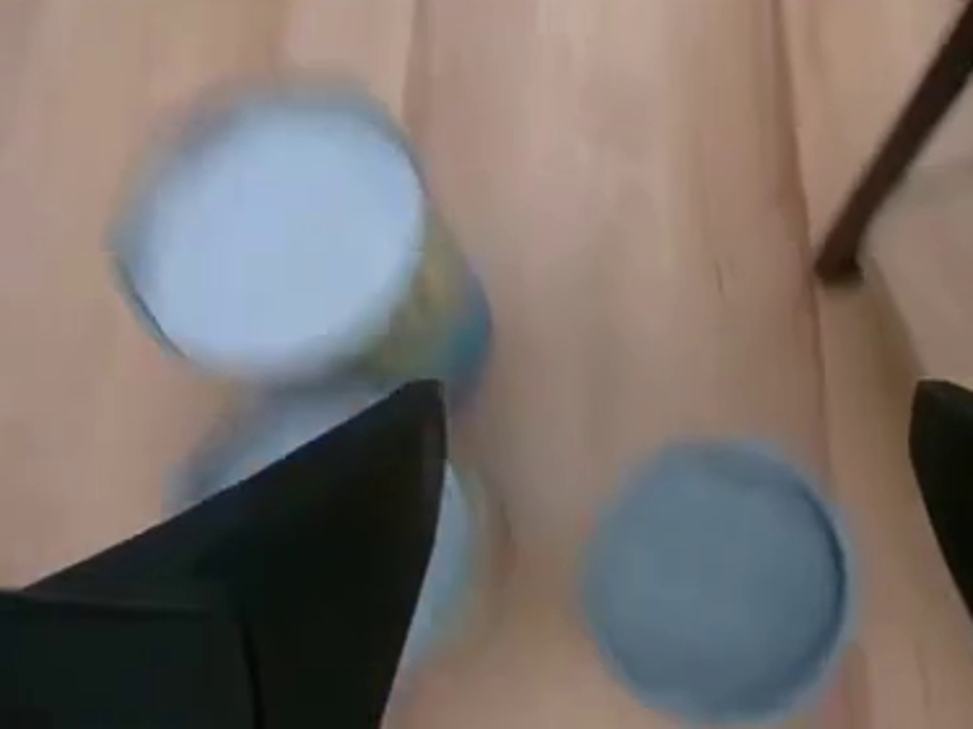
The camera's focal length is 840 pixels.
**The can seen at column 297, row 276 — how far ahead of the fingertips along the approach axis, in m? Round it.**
0.07

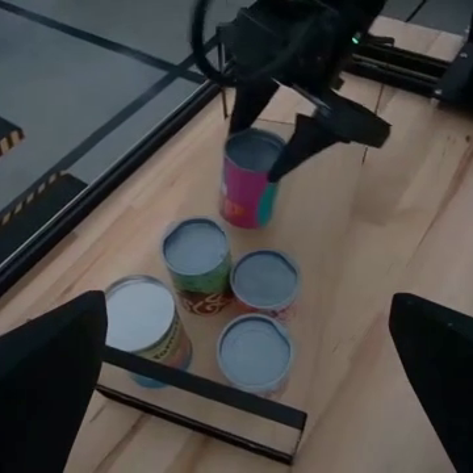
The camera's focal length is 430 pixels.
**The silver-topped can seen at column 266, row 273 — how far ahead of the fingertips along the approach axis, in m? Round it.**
0.26

